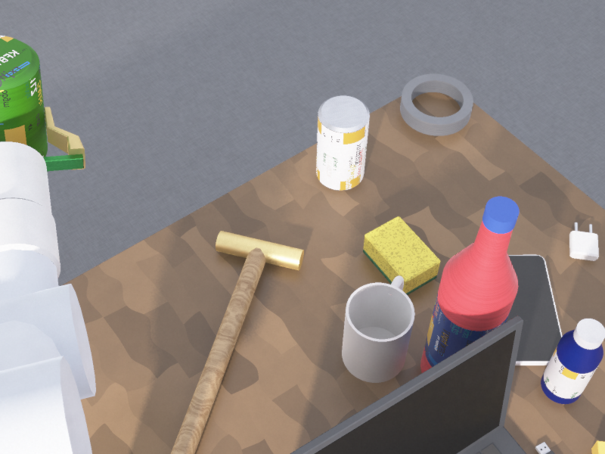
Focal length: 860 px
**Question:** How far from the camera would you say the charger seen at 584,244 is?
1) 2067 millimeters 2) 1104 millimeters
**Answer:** 2

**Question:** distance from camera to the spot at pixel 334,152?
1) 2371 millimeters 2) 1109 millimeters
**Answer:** 2

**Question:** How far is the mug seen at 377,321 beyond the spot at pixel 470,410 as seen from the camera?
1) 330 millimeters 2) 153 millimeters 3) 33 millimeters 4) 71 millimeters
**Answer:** 2

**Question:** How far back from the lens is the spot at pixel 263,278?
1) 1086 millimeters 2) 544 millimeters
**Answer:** 1

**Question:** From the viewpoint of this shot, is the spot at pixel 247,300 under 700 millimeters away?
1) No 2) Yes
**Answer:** 1

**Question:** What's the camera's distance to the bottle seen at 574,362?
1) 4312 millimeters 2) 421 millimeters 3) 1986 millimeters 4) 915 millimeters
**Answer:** 4

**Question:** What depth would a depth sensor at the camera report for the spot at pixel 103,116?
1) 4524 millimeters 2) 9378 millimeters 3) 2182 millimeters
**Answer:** 3

